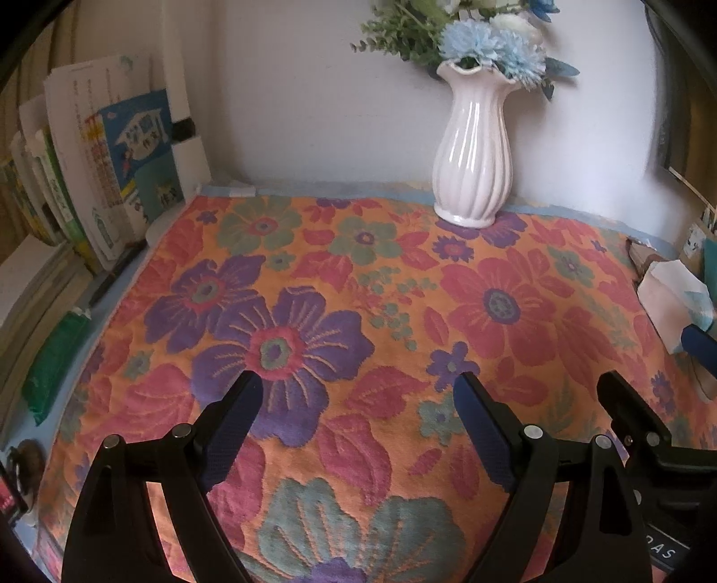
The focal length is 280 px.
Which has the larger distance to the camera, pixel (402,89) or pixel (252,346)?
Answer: pixel (402,89)
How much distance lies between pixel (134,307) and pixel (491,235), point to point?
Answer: about 14 inches
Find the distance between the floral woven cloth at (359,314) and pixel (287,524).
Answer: about 5 inches
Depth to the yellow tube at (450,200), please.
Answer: not in the image
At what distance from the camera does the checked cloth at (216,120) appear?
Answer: no checked cloth in this image
